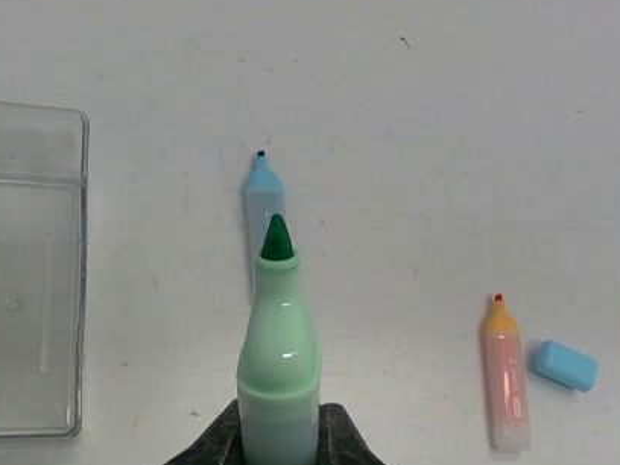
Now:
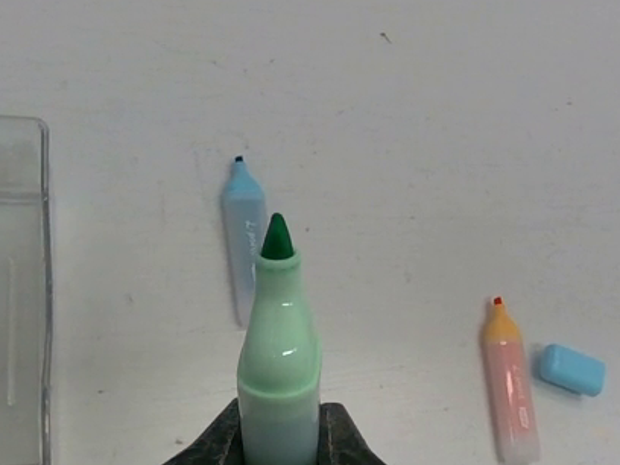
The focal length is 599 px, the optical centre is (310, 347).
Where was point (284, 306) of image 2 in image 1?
moved
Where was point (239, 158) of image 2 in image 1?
[261, 153]
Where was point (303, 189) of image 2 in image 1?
[319, 184]
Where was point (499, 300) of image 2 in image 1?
[500, 296]
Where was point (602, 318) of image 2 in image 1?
[598, 318]
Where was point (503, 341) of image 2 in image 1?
[502, 335]
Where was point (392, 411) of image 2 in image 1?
[394, 395]
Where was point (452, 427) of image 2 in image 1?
[449, 413]
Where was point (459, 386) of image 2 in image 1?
[458, 376]
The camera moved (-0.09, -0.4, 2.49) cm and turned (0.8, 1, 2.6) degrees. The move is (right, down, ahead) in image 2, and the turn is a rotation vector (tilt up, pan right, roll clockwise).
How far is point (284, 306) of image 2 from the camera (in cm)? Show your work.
In image 1: it moved, so can't triangulate
Estimated depth ≈ 9.7 cm
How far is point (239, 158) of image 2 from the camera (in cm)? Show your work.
In image 1: (261, 153)
Lens distortion: small
Corrected for the turn = (261, 153) rotated by (-0.8, -1, -2.6) degrees = (242, 165)
Disparity in y = 165 - 158 = 7 px, too small to triangulate
Estimated depth ≈ 35.4 cm
